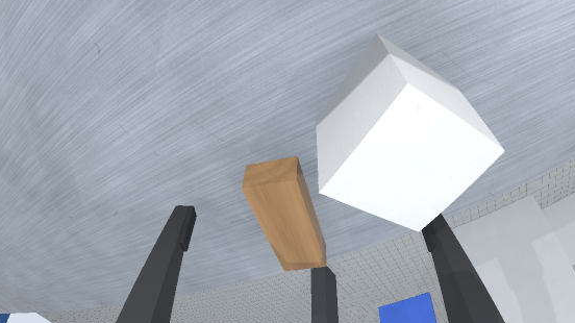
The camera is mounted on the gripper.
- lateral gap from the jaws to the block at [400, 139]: Right: 1.9 centimeters
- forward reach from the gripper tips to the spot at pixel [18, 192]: 1.2 centimeters
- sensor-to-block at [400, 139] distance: 7.2 centimeters
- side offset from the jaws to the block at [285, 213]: Left: 0.9 centimeters
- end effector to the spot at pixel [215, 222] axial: 0.9 centimeters
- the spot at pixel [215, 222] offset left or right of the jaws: Left: 4.3 centimeters
